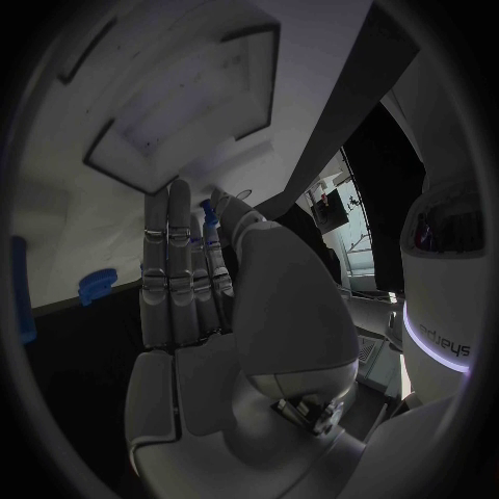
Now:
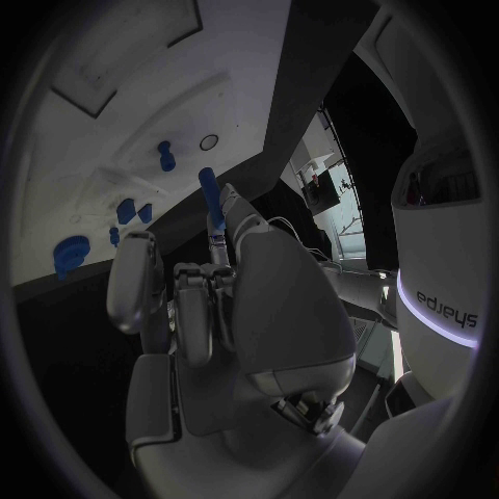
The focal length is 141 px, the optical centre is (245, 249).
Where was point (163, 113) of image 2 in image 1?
[209, 177]
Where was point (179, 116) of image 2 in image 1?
[222, 178]
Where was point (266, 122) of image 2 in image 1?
[293, 169]
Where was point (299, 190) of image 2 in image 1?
[309, 209]
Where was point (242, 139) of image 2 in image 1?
[270, 185]
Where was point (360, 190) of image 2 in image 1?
[368, 209]
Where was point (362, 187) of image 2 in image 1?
[370, 207]
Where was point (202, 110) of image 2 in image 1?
[243, 171]
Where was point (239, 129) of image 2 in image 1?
[269, 179]
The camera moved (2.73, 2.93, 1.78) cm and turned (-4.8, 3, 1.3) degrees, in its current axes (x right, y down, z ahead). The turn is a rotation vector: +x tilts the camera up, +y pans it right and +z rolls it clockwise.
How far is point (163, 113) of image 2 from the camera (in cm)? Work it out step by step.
Same point in image 1: (209, 177)
Lens distortion: too large to triangulate
Depth ≈ 7.4 cm
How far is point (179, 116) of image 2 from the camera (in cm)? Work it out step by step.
Same point in image 1: (222, 178)
Lens distortion: too large to triangulate
Depth ≈ 8.5 cm
